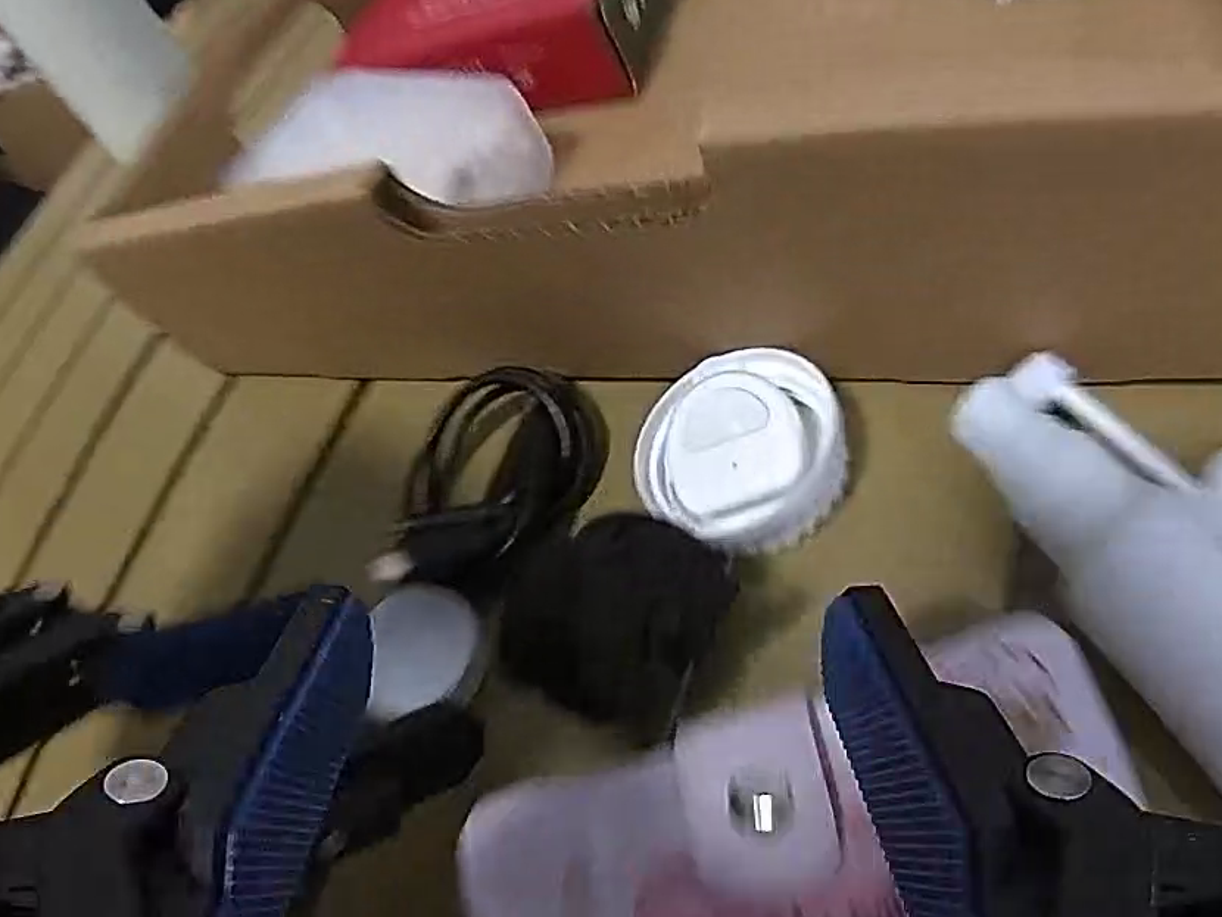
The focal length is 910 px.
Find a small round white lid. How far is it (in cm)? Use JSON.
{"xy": [739, 454], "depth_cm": 16.1}
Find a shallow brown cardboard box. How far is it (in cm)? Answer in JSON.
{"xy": [1181, 167], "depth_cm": 10.6}
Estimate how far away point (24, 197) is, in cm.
70.6
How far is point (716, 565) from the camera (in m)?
0.15
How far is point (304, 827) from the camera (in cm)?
7.7
